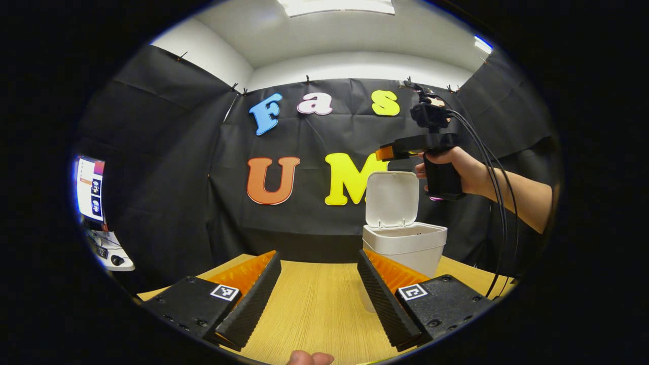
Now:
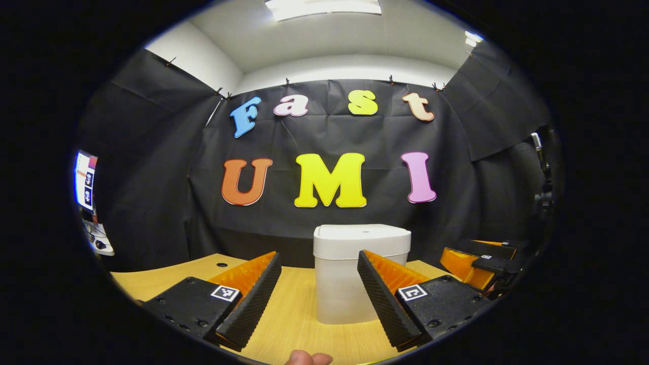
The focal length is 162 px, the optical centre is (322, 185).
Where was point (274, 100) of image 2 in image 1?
[295, 97]
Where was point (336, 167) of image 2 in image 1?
[364, 166]
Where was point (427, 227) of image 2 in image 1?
[444, 223]
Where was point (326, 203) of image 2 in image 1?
[356, 201]
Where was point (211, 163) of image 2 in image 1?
[233, 162]
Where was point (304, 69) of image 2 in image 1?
[321, 65]
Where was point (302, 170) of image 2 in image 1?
[332, 169]
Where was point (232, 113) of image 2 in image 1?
[251, 110]
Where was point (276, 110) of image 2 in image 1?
[299, 108]
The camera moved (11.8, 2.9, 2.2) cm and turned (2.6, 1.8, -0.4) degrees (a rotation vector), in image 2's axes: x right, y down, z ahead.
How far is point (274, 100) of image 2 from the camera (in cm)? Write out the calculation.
In image 1: (295, 97)
Lens distortion: too large to triangulate
Estimated depth ≈ 88.4 cm
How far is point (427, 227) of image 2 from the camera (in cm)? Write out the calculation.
In image 1: (444, 223)
Lens distortion: too large to triangulate
Estimated depth ≈ 65.6 cm
